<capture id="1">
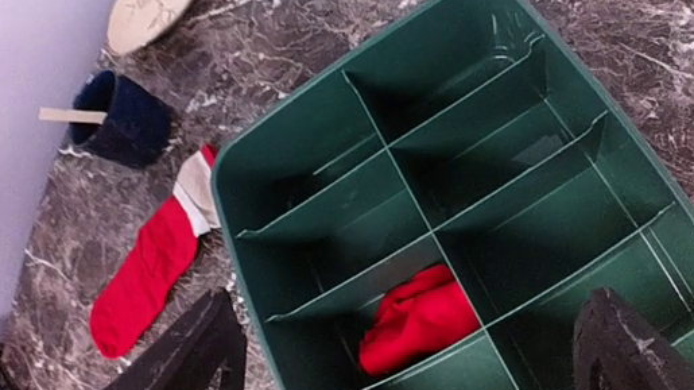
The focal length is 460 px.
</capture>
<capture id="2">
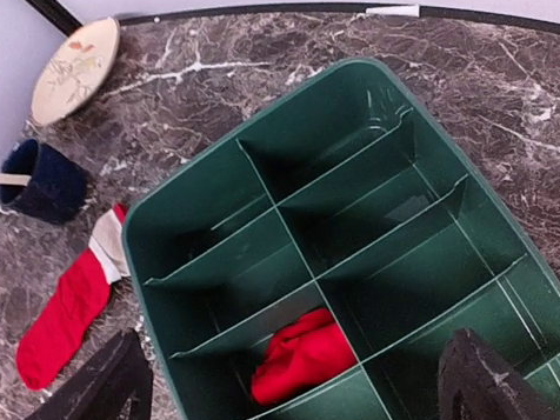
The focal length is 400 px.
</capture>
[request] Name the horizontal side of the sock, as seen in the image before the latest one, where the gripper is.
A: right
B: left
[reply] A
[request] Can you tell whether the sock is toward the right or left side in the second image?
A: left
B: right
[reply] A
